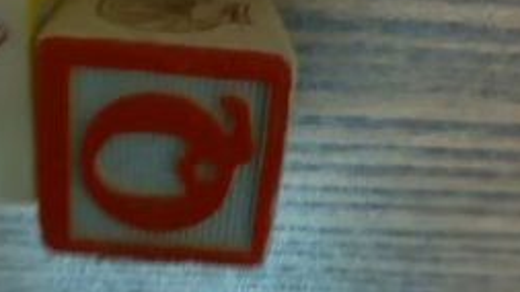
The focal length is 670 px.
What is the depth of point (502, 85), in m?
0.106
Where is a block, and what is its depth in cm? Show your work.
Location: (165, 58)
Edges: (37, 113), (285, 130)
Span in pixels = sqrt((285 - 37)^2 + (130 - 113)^2) = 249 px
Real span: about 2.9 cm
Depth = focal length * real span / span in pixels = 670 * 2.9 / 249 = 7.8 cm
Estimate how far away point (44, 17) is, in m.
0.080
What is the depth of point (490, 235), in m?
0.118
